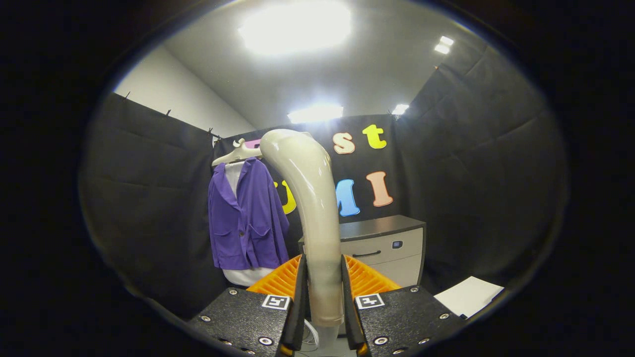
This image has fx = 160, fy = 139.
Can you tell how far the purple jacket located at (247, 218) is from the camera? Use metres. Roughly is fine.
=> about 0.6 m
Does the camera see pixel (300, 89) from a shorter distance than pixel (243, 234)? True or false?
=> false
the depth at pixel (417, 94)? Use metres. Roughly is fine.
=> about 0.8 m
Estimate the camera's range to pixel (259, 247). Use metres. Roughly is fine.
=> about 0.6 m
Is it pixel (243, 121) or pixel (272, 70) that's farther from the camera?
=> pixel (243, 121)
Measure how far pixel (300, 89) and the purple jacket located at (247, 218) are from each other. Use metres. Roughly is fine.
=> about 2.6 m
